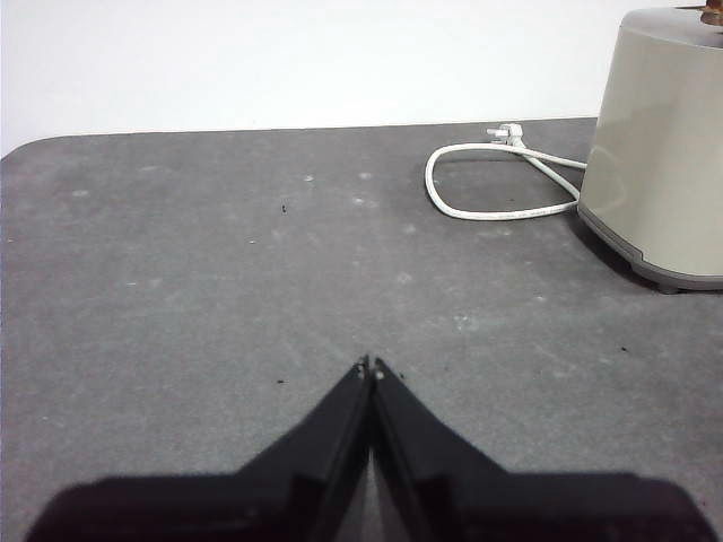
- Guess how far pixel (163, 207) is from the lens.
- 20.1 inches
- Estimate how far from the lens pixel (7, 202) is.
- 20.5 inches
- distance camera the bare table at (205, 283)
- 15.5 inches
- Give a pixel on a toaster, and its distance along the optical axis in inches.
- (667, 136), 13.5 inches
